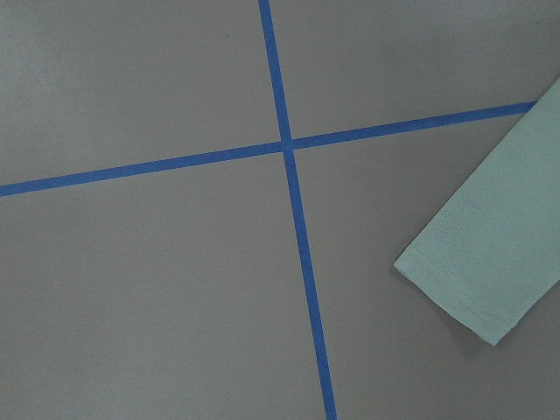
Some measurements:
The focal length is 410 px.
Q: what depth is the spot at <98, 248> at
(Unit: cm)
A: 38.5 centimetres.
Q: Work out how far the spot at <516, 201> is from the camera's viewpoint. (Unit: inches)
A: 15.2 inches.
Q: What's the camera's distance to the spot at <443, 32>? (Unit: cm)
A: 39.1 centimetres.
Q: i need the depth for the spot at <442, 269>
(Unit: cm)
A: 38.3 centimetres.
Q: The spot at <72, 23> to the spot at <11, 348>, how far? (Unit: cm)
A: 31.6 centimetres.
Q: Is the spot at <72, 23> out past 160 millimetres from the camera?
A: Yes.
